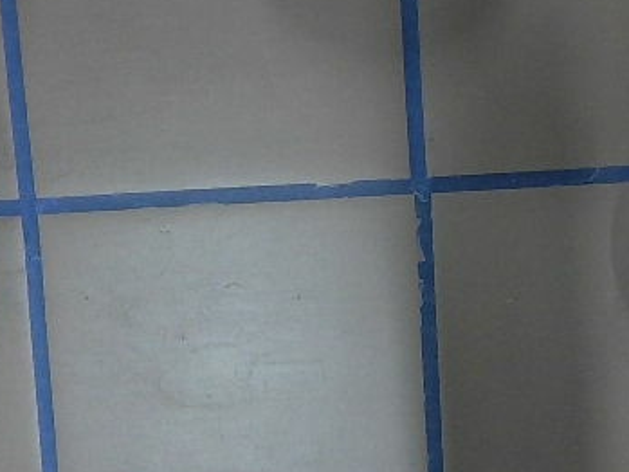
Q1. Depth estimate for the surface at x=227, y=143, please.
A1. 50.5 centimetres

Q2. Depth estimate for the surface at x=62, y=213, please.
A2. 51.6 centimetres

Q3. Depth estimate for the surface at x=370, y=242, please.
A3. 50.7 centimetres

